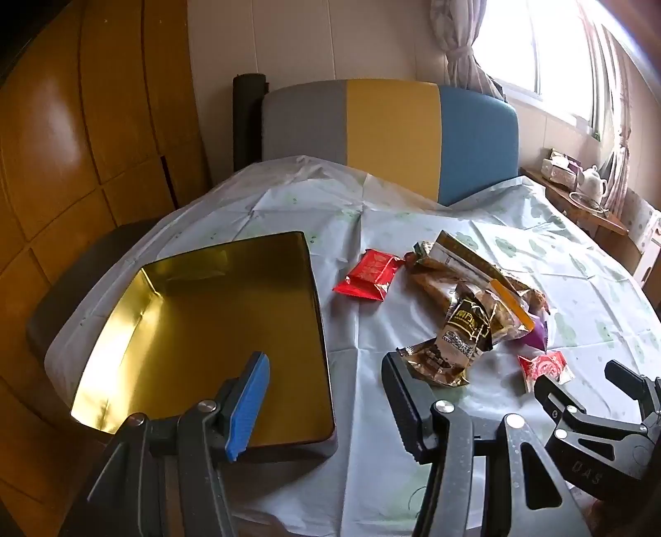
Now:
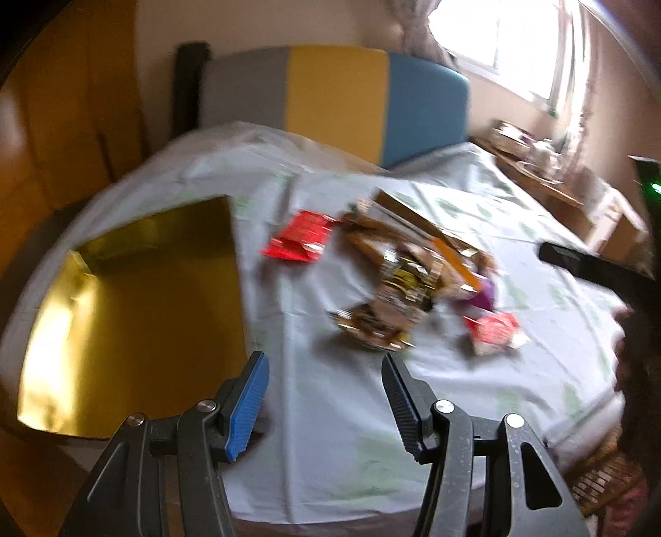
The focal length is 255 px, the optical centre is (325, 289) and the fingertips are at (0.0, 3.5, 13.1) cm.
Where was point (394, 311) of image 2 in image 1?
[454, 349]
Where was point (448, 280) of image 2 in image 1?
[504, 320]
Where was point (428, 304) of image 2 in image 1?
[486, 344]
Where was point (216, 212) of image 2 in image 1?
[288, 246]
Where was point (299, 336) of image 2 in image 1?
[368, 371]
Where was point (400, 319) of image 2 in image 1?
[460, 357]
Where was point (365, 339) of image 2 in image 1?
[428, 375]
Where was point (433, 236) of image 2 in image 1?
[491, 276]
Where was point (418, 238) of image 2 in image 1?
[477, 279]
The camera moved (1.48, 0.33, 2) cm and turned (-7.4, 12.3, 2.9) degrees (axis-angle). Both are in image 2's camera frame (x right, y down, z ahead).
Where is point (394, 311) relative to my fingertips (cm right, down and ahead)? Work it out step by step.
Match in image 1: (454, 349)
Lens distortion: too large to triangulate
Estimated depth ~ 21.2 cm
Right of the camera ~ 5.9 cm
Down from the camera ~ 1.9 cm
Offset = (right, down, depth) - fingertips = (5.9, 1.9, 21.2) - (0.0, 3.5, 13.1) = (5.9, -1.6, 8.1) cm
Between the fingers? no
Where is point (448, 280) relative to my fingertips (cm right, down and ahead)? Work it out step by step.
Match in image 1: (504, 320)
Lens distortion: too large to triangulate
Estimated depth ~ 24.7 cm
Right of the camera ~ 13.1 cm
Down from the camera ~ -0.9 cm
Offset = (right, down, depth) - fingertips = (13.1, -0.9, 24.7) - (0.0, 3.5, 13.1) = (13.1, -4.4, 11.6) cm
Between the fingers? no
